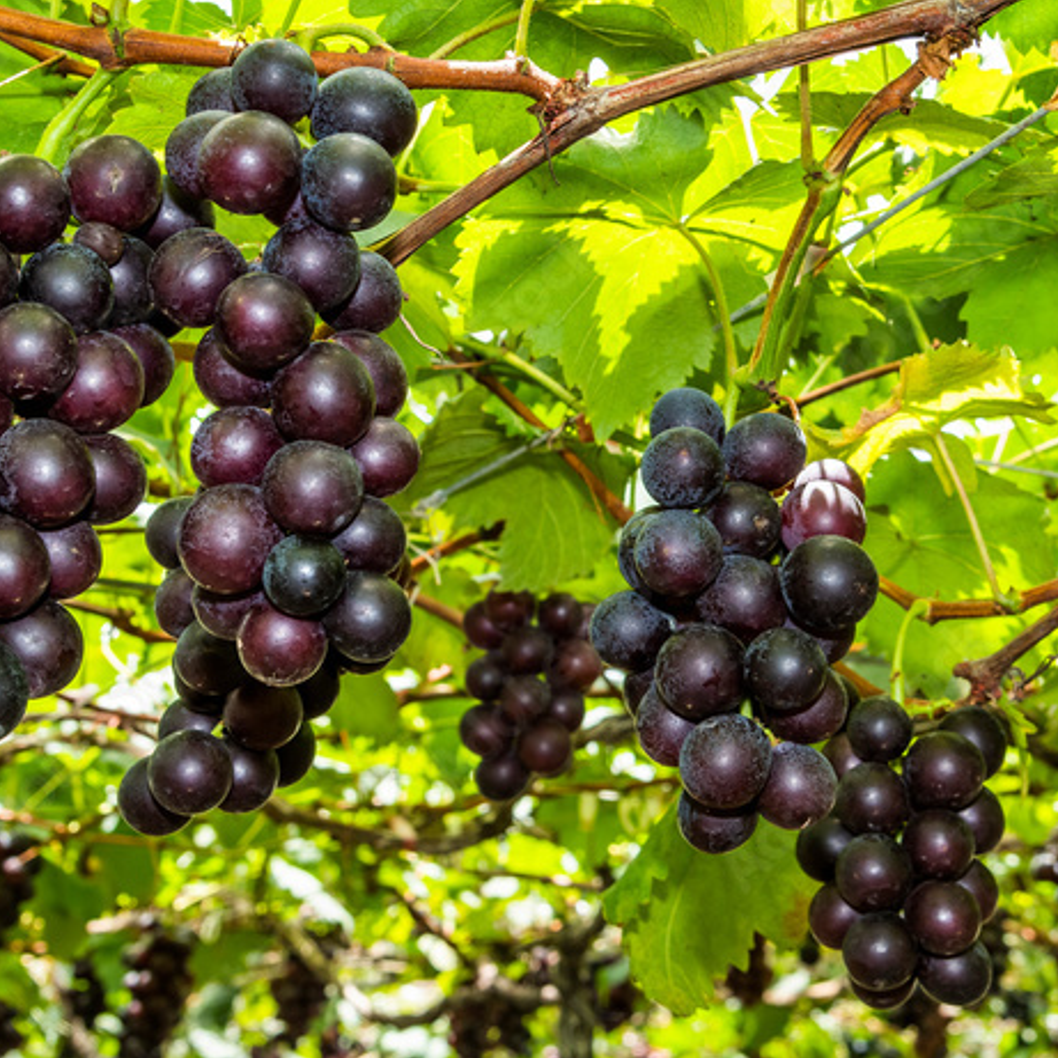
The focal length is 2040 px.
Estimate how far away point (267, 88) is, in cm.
54.6
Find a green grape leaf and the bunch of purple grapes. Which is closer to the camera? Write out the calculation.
Green grape leaf: pixel (703, 909), depth ≈ 75.5 cm
Bunch of purple grapes: pixel (278, 428), depth ≈ 51.9 cm
Depths: 51.9 < 75.5
Answer: bunch of purple grapes
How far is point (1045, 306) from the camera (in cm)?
92.2
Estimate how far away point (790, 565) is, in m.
0.60
